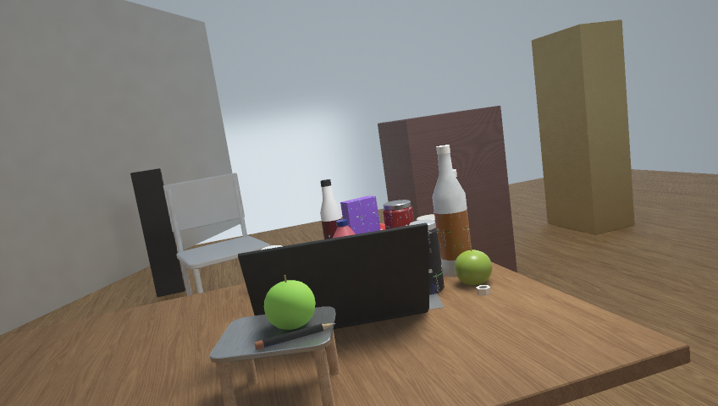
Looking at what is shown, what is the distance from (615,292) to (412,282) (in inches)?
81.49

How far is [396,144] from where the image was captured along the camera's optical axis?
103.97 inches

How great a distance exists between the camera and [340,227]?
129.4 cm

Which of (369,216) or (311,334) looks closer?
(311,334)

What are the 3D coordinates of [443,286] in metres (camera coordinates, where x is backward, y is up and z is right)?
(-1.077, -0.178, 0.180)

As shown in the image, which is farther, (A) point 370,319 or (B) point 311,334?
(A) point 370,319

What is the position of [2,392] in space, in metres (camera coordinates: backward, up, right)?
(-0.899, -0.339, -0.636)

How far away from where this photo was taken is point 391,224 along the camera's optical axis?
1367 millimetres

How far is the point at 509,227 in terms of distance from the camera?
105.37 inches

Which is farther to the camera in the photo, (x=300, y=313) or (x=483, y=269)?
(x=483, y=269)

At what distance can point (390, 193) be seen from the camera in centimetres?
288.1

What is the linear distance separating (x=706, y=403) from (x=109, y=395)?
1732mm

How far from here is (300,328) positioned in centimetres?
71.6

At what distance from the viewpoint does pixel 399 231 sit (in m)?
0.863

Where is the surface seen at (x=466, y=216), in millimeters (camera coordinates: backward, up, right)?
(-1156, -32, 245)

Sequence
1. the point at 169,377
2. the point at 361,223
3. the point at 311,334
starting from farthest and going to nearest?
the point at 361,223 → the point at 169,377 → the point at 311,334

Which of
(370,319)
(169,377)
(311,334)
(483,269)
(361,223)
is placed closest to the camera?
(311,334)

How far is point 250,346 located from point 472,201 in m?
2.063

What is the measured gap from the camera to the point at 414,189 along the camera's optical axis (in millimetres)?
2512

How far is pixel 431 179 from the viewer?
2.524 meters

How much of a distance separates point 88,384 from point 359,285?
0.504m

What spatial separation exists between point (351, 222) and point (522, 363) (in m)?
0.677

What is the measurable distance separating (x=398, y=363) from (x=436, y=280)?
11.81 inches
